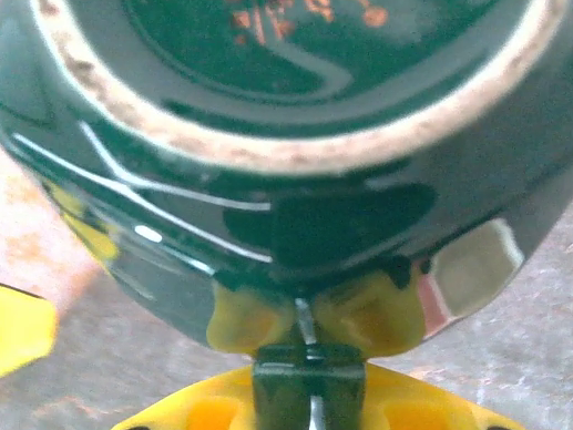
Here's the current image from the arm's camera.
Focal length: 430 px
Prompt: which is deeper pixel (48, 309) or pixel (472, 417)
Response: pixel (48, 309)

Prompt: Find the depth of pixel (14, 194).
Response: roughly 0.673 meters

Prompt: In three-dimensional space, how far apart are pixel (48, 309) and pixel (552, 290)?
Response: roughly 0.423 meters

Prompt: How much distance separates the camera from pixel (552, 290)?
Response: roughly 0.404 meters

